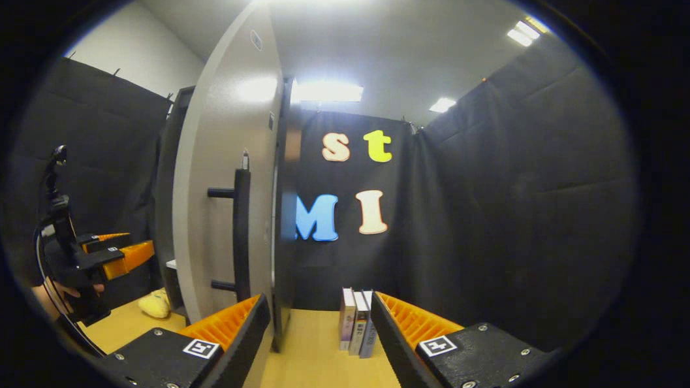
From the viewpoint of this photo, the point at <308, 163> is 128.0 centimeters away.
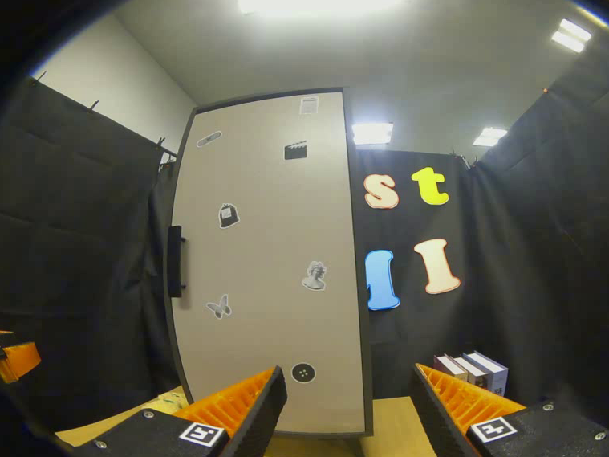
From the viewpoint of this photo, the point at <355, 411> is 35.2 centimeters away.
